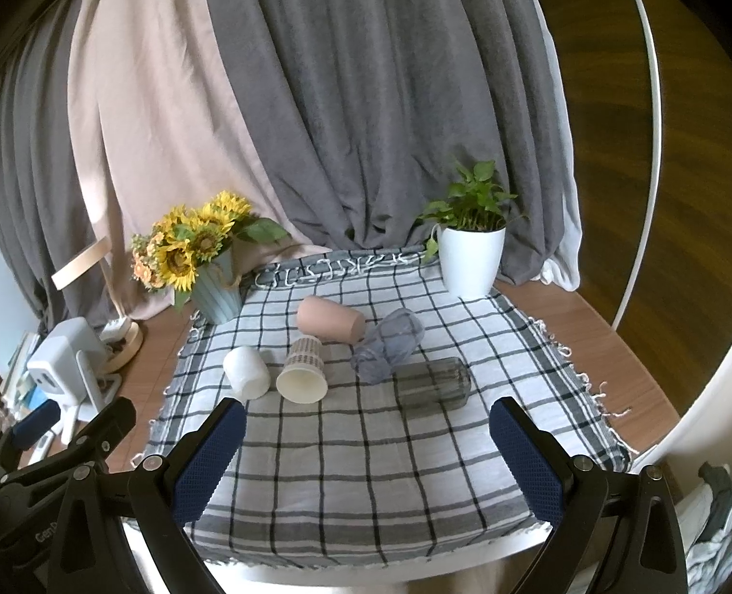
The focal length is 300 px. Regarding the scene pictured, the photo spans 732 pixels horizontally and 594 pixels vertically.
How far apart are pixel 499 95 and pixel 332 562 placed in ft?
2.545

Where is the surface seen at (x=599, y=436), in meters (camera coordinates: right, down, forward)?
(0.319, 0.184, 0.275)

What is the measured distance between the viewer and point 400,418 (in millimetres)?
372

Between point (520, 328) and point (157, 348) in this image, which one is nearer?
point (520, 328)

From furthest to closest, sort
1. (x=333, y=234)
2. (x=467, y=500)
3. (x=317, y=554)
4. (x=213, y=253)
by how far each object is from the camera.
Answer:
(x=333, y=234)
(x=213, y=253)
(x=467, y=500)
(x=317, y=554)

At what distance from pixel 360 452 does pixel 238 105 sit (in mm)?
722

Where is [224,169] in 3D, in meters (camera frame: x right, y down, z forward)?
(-0.306, -0.281, 0.549)

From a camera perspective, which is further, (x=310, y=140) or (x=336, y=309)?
(x=310, y=140)

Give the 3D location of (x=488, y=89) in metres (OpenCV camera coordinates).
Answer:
(0.236, -0.411, 0.439)

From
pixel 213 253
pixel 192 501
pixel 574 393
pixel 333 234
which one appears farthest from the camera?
pixel 333 234

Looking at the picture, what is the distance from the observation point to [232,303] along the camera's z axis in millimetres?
607

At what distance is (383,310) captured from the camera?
0.578m

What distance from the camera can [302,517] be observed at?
0.262m

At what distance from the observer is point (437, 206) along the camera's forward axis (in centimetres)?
49.2

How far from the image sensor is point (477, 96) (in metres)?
0.448

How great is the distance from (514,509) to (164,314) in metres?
0.871

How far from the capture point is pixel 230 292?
1.943ft

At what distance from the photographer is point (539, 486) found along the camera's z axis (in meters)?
0.062

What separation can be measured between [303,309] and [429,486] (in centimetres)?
34.2

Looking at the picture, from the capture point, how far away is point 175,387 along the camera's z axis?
0.447 metres

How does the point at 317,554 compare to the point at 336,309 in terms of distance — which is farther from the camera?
the point at 336,309

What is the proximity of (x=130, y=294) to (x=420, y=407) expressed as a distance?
826mm

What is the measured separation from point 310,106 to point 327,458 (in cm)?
60.7
